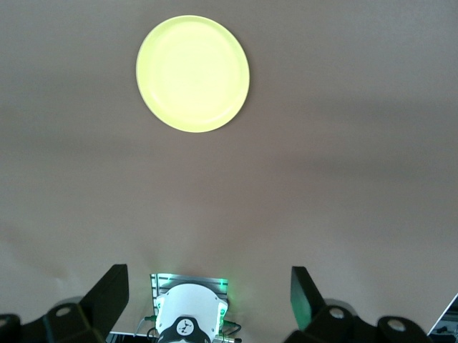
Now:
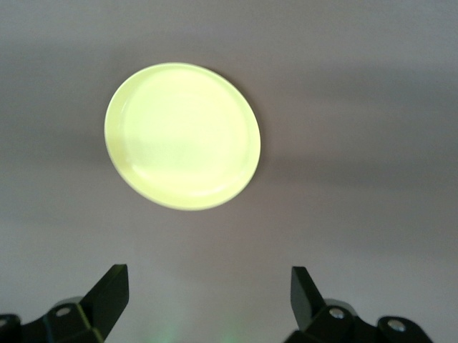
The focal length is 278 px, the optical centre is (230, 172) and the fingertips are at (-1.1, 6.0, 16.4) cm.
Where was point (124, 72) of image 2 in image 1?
[152, 22]
